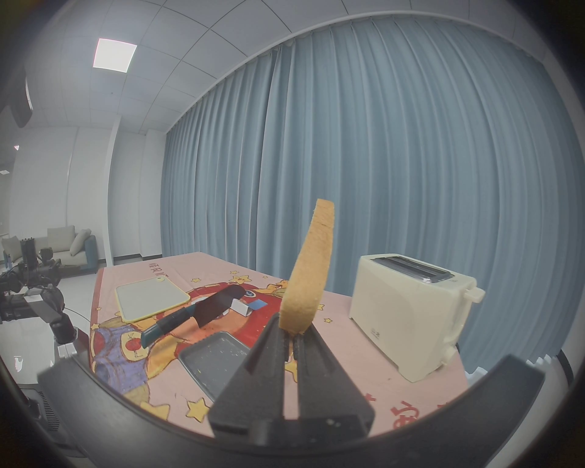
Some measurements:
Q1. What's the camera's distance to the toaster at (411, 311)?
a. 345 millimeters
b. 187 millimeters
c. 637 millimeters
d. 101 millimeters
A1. b

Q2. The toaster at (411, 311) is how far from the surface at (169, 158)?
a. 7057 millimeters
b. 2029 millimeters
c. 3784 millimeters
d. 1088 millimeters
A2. c

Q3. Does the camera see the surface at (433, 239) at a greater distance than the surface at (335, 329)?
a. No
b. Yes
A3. b

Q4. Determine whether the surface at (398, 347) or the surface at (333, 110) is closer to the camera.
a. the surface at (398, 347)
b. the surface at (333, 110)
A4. a

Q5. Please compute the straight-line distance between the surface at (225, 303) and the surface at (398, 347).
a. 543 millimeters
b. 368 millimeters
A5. b

